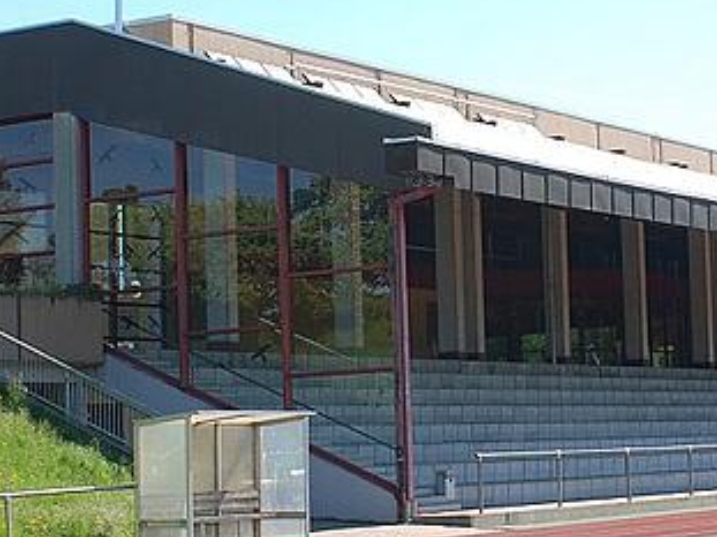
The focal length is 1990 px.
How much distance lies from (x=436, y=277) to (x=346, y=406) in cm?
843

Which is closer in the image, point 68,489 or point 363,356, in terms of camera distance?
point 68,489

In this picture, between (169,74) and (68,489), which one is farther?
(169,74)

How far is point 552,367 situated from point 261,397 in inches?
469

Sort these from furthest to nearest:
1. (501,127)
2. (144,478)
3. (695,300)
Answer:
(695,300) → (501,127) → (144,478)

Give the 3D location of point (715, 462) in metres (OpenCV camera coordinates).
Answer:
(7.89, 4.28, 43.62)

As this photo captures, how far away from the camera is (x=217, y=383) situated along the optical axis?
39134 millimetres

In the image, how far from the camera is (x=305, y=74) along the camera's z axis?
48.2 m

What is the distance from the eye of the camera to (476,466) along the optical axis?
36.7 meters

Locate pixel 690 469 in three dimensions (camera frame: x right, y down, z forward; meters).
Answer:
(6.92, 4.18, 41.23)

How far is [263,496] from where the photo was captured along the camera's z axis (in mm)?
30618

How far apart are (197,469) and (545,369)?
64.9 feet

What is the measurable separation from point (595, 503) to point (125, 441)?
8.88m

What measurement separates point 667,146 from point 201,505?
38553 mm

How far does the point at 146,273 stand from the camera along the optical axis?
133 ft

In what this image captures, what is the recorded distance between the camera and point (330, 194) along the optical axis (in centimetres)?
3928

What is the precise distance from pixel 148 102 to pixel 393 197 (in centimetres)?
746

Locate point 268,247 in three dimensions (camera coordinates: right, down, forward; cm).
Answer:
(-175, -41, 3905)

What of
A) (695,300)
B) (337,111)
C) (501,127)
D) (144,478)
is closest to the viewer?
(144,478)

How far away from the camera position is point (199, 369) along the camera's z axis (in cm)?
3924

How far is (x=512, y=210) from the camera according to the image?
50.2 m

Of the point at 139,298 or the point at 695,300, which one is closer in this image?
the point at 139,298

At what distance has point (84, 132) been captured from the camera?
41.0 meters
